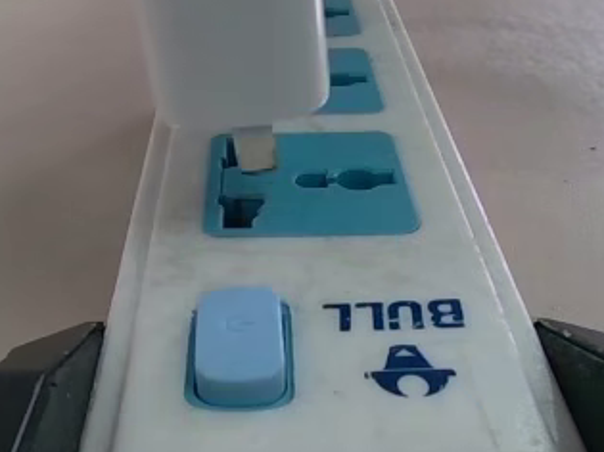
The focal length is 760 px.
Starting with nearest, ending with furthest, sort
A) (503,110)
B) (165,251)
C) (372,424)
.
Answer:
1. (372,424)
2. (165,251)
3. (503,110)

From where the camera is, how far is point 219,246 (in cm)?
11.3

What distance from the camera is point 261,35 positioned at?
0.099m

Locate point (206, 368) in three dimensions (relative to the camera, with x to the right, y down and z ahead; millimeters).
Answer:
(-11, 16, 85)

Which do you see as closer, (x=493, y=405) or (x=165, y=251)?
(x=493, y=405)

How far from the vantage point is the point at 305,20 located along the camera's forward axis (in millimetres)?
99

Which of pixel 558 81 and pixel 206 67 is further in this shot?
pixel 558 81

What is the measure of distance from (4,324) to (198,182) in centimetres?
5.0

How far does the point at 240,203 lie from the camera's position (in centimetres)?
12.4

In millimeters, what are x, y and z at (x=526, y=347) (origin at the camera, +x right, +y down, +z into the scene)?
(28, 15, 96)

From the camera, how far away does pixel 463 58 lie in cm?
25.7

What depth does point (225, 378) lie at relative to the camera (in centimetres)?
8.4

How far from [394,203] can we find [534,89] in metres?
0.134

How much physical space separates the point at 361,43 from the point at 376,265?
8.6cm

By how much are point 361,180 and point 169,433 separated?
0.067 meters

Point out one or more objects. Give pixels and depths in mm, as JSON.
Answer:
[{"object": "power strip", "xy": [394, 389], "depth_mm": 89}]

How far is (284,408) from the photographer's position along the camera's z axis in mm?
85

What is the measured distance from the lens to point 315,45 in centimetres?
10.4
